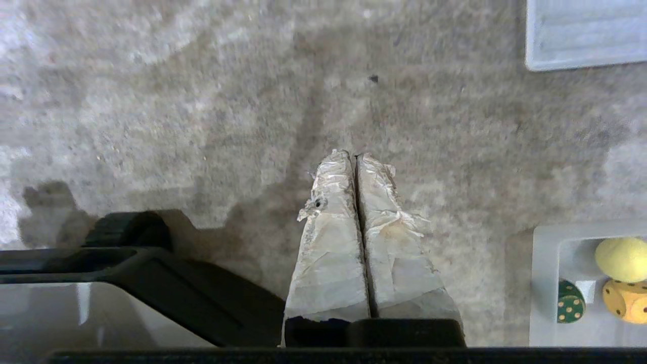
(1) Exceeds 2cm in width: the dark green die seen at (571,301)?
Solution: yes
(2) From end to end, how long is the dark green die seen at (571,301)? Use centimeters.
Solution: 5.8
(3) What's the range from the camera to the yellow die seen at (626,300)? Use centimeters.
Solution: 46.6
